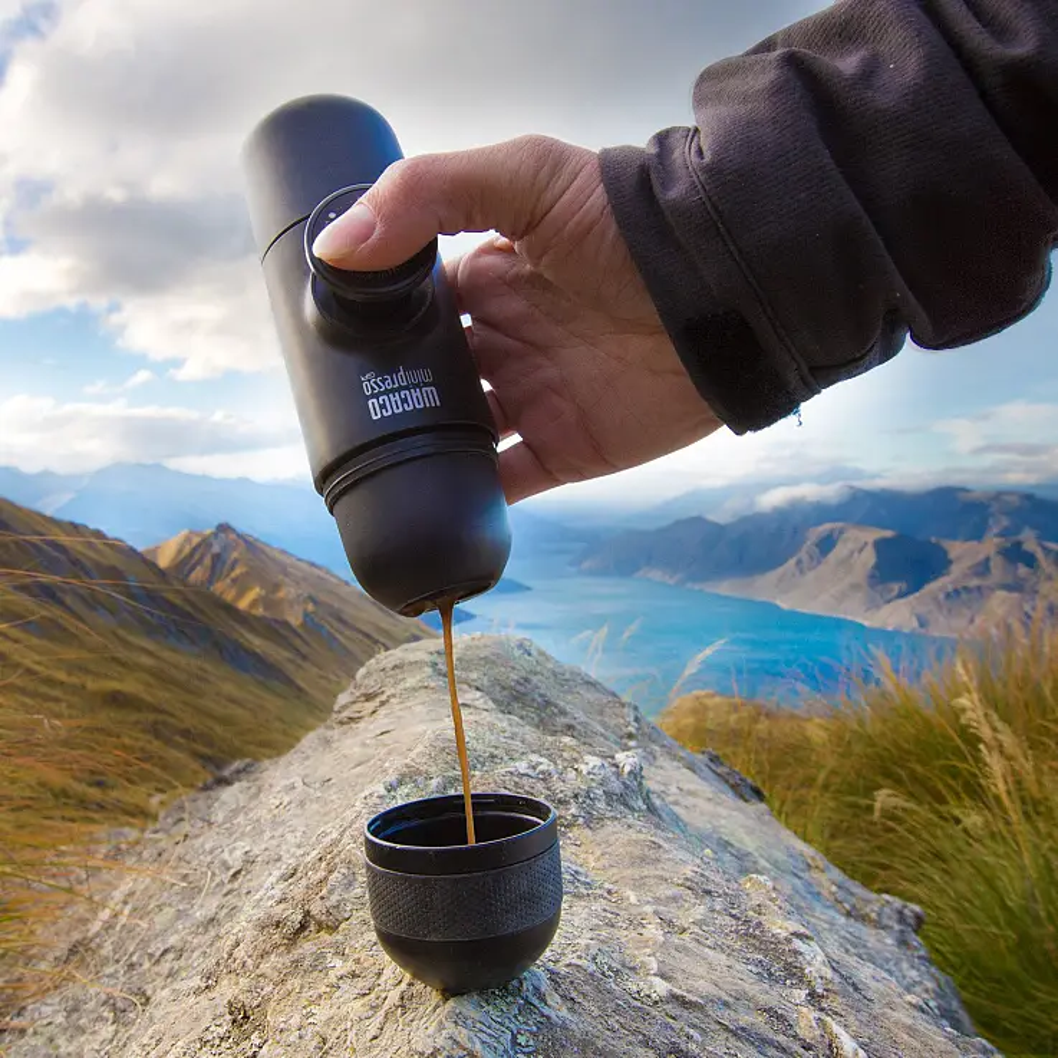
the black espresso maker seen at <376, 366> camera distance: 507 millimetres.
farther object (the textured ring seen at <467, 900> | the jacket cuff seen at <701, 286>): The jacket cuff.
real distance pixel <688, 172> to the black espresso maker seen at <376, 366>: 129 millimetres.
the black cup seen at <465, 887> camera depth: 426 millimetres.
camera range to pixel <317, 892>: 507 millimetres.
